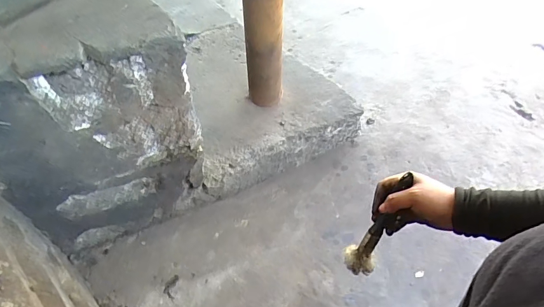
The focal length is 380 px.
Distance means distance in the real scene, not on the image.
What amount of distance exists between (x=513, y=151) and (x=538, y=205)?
1.458 metres

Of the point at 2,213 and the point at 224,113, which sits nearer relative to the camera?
the point at 2,213

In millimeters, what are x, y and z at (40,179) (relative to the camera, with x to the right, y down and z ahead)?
(-644, 72, 1050)

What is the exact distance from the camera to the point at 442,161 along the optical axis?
5.358 feet

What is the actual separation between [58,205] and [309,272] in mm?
852

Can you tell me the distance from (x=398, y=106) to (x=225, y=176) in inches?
35.94

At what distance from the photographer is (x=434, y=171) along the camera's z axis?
1615 millimetres

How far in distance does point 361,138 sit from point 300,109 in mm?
324

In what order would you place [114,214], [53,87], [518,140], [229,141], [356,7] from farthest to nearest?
[356,7] > [518,140] > [229,141] > [114,214] > [53,87]

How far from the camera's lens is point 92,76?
2.951 ft

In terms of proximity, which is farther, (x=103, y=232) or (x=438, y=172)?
(x=438, y=172)

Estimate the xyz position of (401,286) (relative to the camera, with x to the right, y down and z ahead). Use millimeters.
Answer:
(452, 461, 1310)

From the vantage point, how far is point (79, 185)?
1123 mm

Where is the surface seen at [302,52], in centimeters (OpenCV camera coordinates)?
(16.0, -53.2, 199.1)

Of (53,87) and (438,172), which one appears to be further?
(438,172)

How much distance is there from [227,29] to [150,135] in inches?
39.75

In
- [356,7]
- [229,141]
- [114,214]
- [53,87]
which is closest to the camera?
[53,87]

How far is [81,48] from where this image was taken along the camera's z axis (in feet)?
2.777

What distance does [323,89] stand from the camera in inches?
65.15

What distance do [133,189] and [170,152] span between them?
0.200m

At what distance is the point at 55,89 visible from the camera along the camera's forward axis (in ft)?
2.948

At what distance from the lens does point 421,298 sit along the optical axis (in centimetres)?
128.9

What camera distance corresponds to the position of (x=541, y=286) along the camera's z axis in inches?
9.30
